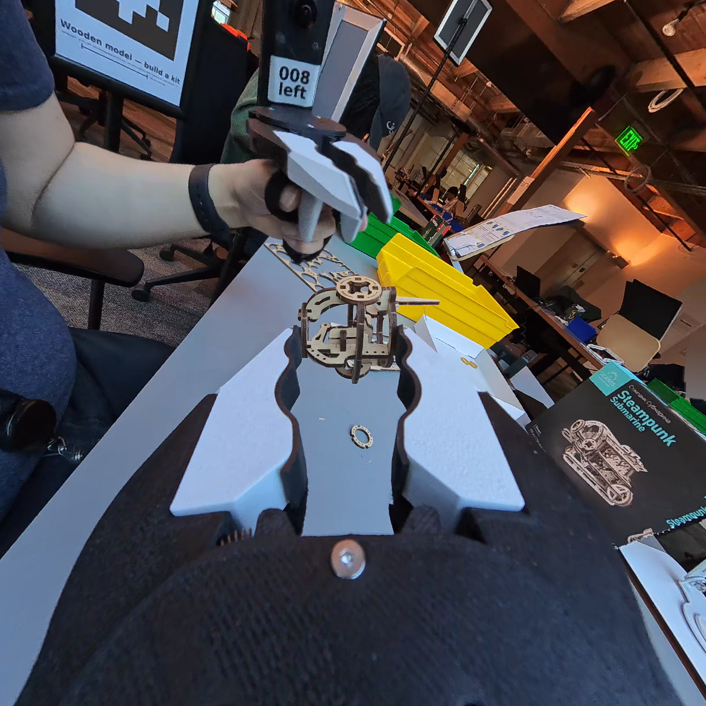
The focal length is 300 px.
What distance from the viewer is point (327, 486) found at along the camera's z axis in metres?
0.243

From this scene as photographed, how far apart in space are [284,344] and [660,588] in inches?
22.98

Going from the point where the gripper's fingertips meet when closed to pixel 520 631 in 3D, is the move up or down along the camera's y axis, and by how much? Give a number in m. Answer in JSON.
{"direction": "down", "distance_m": 0.053}

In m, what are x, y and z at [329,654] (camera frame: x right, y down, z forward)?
(-0.003, 0.041, 0.041)

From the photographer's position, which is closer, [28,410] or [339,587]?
[339,587]

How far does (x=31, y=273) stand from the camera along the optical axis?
3.518 ft

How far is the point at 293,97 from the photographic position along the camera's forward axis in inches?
9.54

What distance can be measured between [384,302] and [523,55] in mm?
5698

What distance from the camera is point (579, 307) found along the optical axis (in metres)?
2.589

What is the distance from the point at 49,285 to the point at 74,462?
1290 mm

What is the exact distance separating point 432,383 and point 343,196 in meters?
0.130

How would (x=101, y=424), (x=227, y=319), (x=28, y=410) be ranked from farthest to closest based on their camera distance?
(x=227, y=319) → (x=101, y=424) → (x=28, y=410)

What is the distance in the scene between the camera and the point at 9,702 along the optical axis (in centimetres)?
11.0

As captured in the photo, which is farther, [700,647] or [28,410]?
[700,647]

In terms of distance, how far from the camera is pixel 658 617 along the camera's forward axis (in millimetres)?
344

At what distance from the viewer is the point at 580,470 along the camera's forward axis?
427 millimetres

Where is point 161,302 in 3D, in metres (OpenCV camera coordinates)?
(-0.846, -0.222, 1.309)

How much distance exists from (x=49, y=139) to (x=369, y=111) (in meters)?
0.962

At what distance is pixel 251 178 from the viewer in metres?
0.261

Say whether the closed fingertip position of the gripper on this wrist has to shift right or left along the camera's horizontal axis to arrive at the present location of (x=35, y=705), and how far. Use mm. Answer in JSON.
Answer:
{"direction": "left", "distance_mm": 41}

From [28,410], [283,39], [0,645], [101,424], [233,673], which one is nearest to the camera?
[233,673]

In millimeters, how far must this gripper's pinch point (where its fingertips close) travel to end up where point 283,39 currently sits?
219

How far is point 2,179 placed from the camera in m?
0.194

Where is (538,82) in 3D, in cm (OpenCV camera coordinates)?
(248.6, -363.0, 397.0)

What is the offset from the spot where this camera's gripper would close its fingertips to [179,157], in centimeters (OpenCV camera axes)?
(-59.7, -65.9, 86.7)

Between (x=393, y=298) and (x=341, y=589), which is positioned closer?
(x=341, y=589)

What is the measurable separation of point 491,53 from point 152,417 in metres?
5.617
